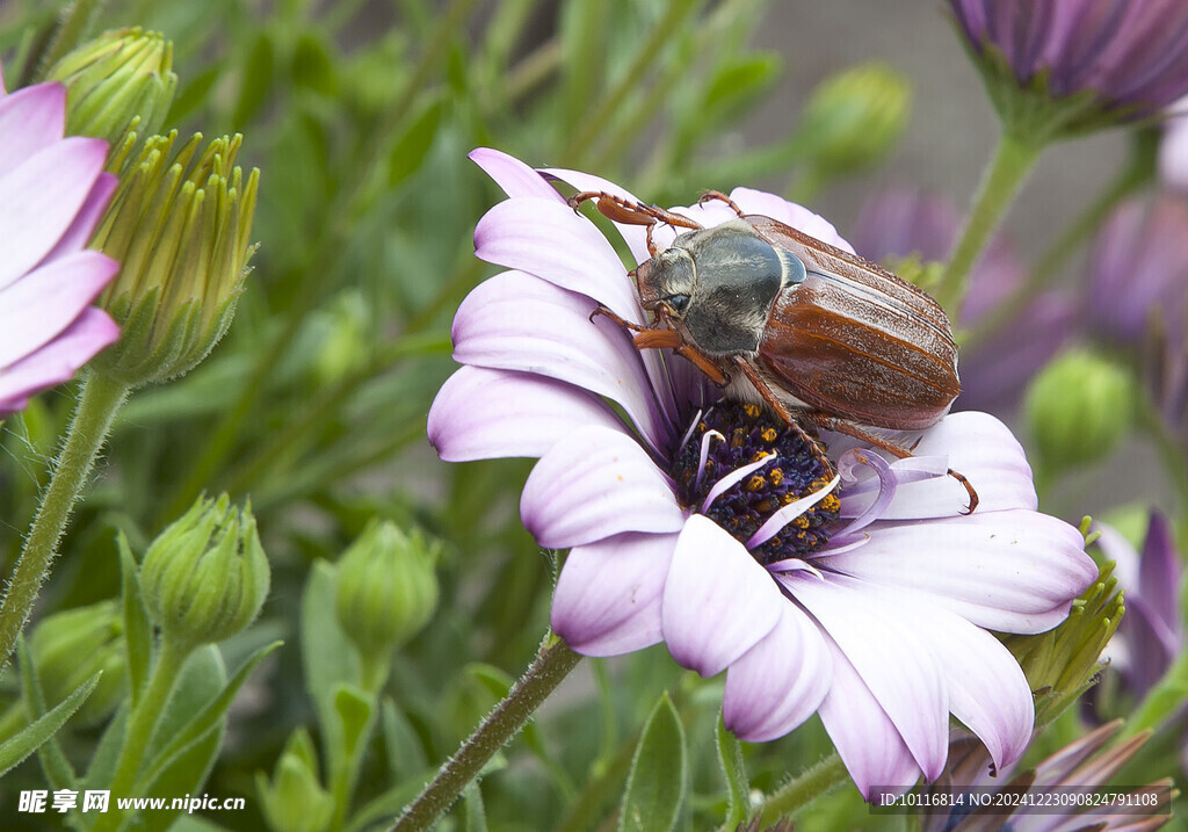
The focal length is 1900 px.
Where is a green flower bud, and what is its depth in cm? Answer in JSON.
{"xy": [174, 255], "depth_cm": 11.5}
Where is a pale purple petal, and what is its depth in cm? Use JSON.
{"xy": [980, 566], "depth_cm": 12.5}
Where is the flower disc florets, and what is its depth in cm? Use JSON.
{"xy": [759, 485], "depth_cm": 13.6}
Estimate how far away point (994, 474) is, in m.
0.133
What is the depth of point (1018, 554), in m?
0.125
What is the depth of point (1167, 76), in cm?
15.0
